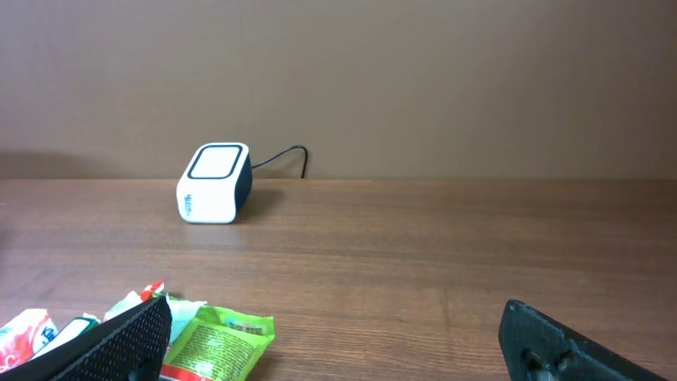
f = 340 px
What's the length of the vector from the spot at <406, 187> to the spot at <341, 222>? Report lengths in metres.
0.156
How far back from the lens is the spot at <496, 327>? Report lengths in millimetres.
316
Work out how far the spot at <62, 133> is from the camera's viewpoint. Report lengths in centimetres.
66.2
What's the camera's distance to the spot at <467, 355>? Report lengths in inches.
11.5
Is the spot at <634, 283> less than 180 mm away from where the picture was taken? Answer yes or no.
No
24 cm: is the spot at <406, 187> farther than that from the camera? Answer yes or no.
Yes
